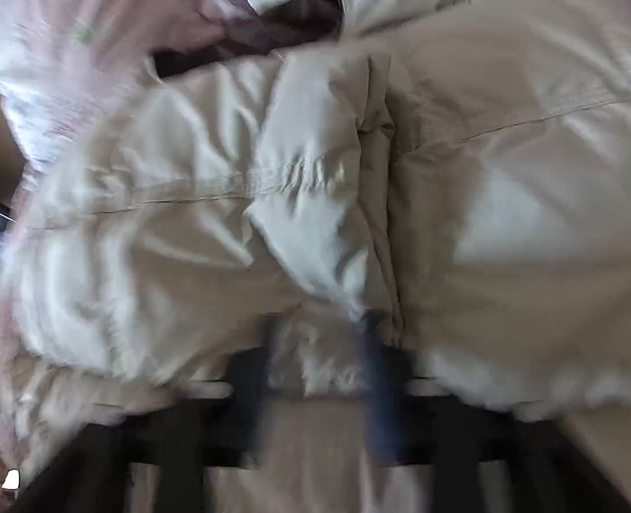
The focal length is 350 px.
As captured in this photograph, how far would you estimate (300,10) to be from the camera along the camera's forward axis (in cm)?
21.6

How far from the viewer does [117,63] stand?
0.28 m

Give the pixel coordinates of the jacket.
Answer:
(519, 205)

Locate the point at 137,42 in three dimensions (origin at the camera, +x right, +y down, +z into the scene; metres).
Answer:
(-0.178, -0.209, 0.272)

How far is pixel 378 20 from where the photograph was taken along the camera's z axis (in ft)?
0.60

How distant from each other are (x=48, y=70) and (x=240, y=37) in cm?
24.6

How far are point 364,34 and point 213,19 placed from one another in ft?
0.60

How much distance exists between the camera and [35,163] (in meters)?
0.46

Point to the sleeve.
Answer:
(319, 227)

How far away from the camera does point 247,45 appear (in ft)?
0.83

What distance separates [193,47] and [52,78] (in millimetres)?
187

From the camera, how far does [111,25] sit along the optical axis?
0.816 feet

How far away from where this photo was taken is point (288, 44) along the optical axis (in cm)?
22.9

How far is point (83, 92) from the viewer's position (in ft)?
1.00

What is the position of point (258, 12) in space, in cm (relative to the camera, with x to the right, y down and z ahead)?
(-5.2, -21.6, 25.8)
